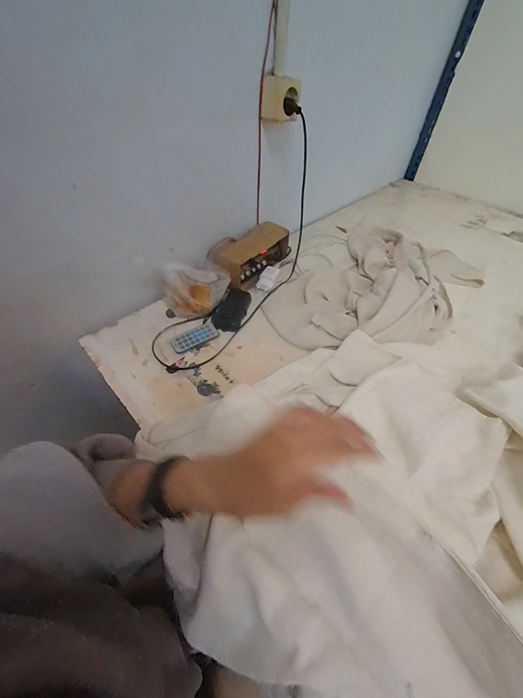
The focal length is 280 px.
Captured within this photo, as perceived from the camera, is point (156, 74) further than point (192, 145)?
No

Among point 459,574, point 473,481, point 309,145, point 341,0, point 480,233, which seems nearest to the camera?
point 459,574

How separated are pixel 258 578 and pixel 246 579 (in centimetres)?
1.3

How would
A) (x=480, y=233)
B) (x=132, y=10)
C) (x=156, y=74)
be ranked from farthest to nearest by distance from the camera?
(x=480, y=233) > (x=156, y=74) > (x=132, y=10)

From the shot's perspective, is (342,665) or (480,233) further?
(480,233)

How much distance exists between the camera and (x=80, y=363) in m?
0.52

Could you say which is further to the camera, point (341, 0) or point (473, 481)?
point (341, 0)

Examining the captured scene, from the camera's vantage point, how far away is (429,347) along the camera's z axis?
0.48 meters

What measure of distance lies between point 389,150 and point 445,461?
3.092ft

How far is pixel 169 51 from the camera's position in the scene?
0.829ft

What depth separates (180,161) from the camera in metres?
0.41

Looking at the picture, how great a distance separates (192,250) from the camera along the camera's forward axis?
579 millimetres

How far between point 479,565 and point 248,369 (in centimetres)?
36.7

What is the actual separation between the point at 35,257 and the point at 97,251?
0.09 m

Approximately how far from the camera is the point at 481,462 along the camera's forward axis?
33.1 centimetres

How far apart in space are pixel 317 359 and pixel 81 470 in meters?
0.33

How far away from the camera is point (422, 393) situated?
0.40m

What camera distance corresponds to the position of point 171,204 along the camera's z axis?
462 mm

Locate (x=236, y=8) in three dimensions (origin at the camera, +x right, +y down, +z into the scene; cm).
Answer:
(-2.8, -39.5, 32.0)

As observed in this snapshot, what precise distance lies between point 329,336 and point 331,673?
0.41 m

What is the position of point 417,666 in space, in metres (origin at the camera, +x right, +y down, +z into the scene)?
(0.128, 0.261, 0.227)

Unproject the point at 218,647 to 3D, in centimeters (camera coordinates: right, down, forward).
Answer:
(-4.6, 32.4, 30.0)

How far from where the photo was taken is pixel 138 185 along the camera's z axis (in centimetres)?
37.8
